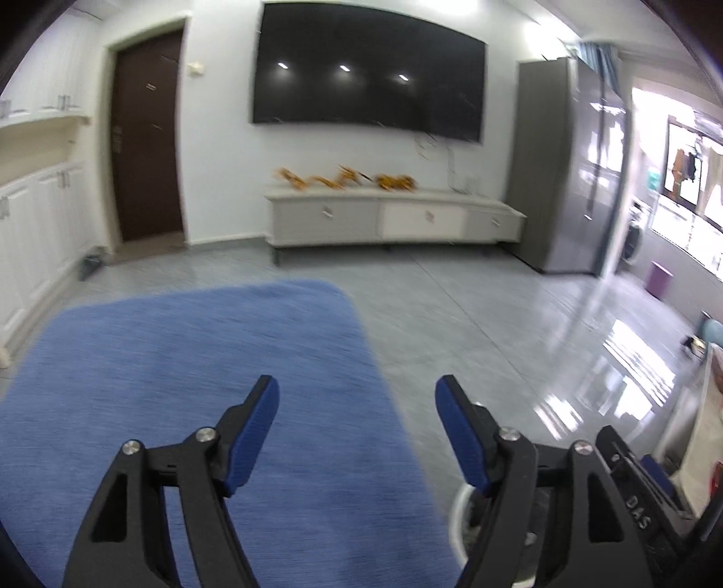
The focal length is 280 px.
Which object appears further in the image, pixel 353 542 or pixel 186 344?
pixel 186 344

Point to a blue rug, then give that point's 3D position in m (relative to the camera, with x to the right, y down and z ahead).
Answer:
[181, 385], at (-0.180, 0.083, 0.233)

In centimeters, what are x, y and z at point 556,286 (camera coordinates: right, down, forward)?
(139.1, -12.7, 157.8)

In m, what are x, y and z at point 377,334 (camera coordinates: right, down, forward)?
(0.075, 0.116, 1.058)

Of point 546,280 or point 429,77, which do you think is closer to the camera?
point 429,77

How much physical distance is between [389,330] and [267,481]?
93.3 cm

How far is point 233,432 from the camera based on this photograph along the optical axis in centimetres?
7.3

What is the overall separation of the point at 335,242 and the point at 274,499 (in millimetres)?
1478

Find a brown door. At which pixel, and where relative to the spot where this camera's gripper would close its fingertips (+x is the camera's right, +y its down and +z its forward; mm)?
(147, 136), offset (-1771, -1446, 1363)

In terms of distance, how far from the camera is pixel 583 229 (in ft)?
5.152

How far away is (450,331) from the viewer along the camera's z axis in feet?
3.589

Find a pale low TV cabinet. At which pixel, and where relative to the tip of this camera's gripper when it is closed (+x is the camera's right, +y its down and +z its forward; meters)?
(393,222), offset (0.211, -0.515, 1.441)

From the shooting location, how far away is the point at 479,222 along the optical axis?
1701mm

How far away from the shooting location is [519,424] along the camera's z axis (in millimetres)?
698

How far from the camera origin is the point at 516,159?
1703 mm

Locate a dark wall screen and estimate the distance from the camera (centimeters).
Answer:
(368, 75), 121.9 centimeters

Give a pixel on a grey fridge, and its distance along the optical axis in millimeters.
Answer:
(570, 168), 1266 millimeters

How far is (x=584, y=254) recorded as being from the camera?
1.715m

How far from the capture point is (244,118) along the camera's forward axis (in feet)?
4.109

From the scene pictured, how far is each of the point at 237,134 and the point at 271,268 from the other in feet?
2.792

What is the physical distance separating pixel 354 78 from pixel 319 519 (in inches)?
71.21

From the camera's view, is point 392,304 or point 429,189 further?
point 429,189
